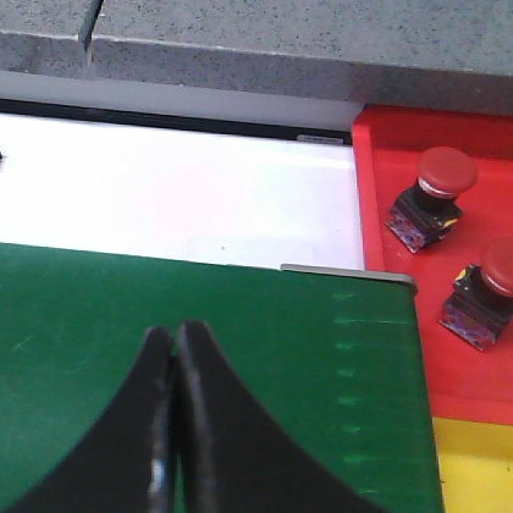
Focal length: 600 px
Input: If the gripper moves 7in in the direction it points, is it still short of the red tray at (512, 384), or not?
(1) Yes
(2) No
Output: 1
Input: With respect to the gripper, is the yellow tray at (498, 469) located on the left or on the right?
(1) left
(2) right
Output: 2
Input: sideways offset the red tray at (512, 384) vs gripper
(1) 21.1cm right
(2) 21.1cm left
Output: 1
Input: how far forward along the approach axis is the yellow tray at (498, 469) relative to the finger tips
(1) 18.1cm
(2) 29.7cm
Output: 1
